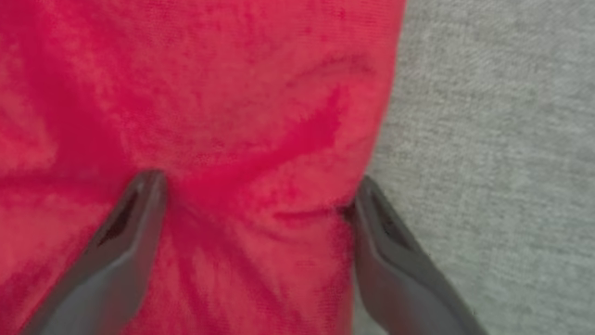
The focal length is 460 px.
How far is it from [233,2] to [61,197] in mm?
59

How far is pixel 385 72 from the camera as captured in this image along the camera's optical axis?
0.307 feet

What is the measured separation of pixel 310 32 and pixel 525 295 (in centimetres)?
6.9

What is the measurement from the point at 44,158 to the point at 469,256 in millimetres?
94

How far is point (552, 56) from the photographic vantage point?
0.326 ft

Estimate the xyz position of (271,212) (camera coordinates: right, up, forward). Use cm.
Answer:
(-0.6, -0.9, 9.4)

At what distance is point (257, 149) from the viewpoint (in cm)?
9.8

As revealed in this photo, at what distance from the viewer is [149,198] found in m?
0.09

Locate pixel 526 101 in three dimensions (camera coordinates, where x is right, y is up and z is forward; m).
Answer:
(0.047, 0.014, 0.100)

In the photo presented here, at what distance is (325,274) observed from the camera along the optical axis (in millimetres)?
98

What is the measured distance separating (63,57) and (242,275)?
0.199 feet

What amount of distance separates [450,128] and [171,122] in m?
0.06

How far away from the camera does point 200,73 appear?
0.09 metres

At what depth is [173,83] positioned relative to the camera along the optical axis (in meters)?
0.09

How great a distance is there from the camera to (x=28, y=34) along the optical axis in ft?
0.29

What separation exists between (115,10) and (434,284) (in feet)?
0.25

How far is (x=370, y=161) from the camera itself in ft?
0.33

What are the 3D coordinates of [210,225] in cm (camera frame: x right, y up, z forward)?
(-1.9, -1.3, 9.9)

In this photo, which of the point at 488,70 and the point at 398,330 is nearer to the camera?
the point at 398,330

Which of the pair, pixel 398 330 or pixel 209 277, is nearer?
pixel 398 330

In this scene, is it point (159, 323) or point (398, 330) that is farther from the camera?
point (159, 323)
